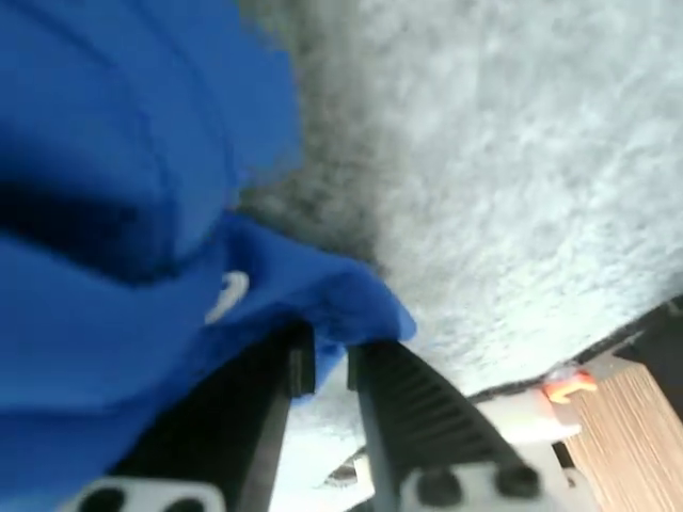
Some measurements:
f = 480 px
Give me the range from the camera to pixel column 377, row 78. 7.0 centimetres.
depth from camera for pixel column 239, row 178 7.8 centimetres.
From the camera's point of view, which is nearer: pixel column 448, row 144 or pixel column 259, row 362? Pixel column 448, row 144.
